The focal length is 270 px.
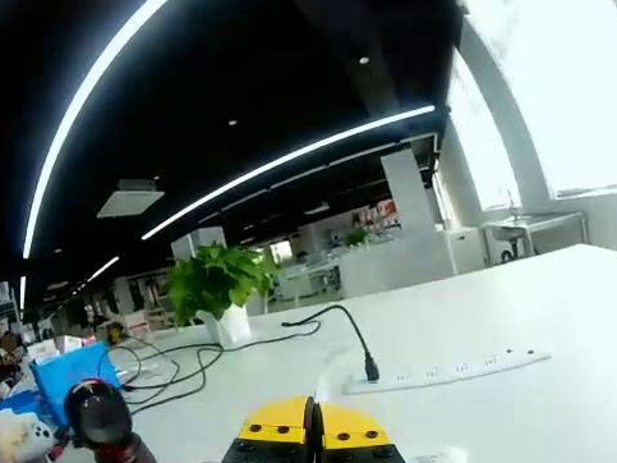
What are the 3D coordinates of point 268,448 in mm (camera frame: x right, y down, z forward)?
(-13, 63, 60)

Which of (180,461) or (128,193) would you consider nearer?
(180,461)

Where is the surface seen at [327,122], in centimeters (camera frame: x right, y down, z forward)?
(24.6, -153.1, 355.0)

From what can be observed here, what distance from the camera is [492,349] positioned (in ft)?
0.944

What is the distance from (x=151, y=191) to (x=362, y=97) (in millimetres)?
3186

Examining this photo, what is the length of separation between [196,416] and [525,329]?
54.9 cm

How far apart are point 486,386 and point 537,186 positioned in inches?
81.96

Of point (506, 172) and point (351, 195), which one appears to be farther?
point (351, 195)

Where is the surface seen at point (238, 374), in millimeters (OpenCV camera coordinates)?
(-150, 289, 489)

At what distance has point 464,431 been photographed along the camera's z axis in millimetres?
168

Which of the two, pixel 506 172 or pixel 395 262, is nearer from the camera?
pixel 395 262

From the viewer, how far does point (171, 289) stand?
0.683 meters

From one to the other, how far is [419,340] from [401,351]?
4.2 cm

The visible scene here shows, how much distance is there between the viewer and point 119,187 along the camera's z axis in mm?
3105

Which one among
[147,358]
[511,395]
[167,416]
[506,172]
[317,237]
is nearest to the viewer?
[511,395]

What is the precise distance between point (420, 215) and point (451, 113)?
82.96 inches

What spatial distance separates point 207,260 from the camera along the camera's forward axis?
0.723m

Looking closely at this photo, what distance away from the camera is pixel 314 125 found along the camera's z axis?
11.756 ft

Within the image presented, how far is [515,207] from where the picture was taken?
2032mm

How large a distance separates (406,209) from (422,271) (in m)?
4.353

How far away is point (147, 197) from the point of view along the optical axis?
3.644 metres

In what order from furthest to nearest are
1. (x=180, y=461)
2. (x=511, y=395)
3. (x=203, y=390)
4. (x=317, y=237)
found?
(x=317, y=237), (x=203, y=390), (x=180, y=461), (x=511, y=395)

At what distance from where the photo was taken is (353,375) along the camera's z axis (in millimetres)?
369
